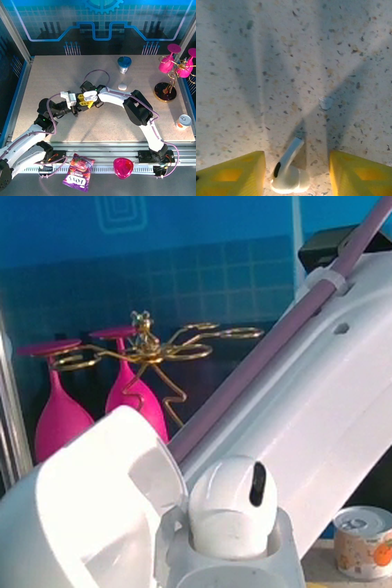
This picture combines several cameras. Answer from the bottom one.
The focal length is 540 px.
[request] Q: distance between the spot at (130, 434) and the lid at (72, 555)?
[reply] 3.9 cm
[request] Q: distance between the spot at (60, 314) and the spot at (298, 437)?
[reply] 72.2 cm
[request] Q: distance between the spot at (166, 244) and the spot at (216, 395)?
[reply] 60.1 cm
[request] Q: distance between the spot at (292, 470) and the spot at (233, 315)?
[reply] 59.8 cm
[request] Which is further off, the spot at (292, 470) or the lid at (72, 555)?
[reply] The spot at (292, 470) is the more distant one.
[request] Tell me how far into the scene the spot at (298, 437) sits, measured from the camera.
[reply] Depth: 17.6 cm.
